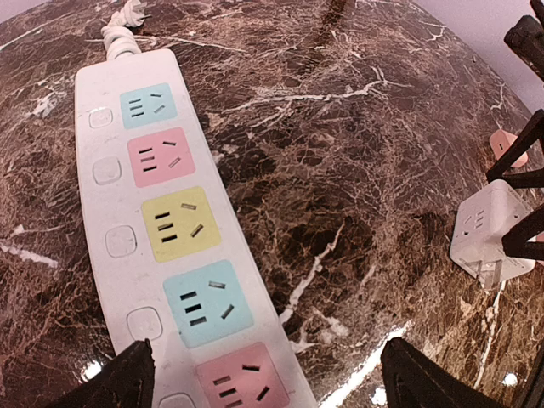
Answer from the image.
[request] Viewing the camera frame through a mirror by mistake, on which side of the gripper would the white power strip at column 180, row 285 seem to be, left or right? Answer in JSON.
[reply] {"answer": "right"}
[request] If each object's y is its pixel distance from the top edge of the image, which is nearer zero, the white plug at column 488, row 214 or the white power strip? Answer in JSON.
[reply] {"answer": "the white plug"}
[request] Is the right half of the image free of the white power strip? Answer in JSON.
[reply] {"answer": "yes"}
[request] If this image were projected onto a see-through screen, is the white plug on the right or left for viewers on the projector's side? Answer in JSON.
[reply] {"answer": "right"}
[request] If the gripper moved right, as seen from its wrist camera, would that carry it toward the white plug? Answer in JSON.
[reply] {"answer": "yes"}
